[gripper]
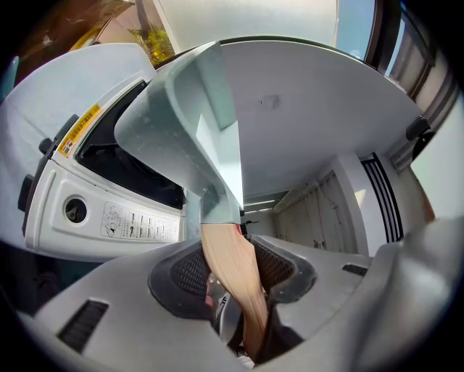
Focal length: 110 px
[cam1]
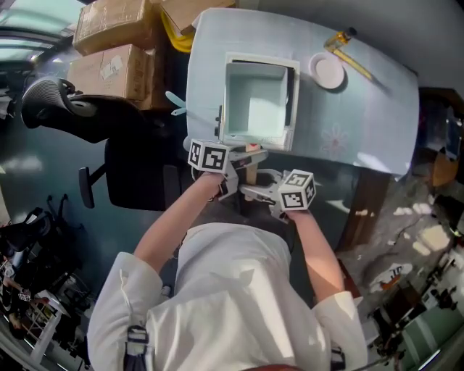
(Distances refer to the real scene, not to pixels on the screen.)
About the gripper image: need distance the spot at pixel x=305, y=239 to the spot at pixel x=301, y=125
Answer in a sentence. Between the spot at pixel x=305, y=239 and the spot at pixel x=301, y=125, the distance is 326.3 cm.
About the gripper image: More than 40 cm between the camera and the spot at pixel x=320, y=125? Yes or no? yes
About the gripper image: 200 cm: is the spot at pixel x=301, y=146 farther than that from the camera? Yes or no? no
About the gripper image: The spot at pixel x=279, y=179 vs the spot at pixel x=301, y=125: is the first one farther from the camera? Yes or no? yes
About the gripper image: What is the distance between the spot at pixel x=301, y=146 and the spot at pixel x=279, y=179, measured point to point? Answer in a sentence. The distance from the spot at pixel x=301, y=146 to the spot at pixel x=279, y=179 is 74.5 cm.
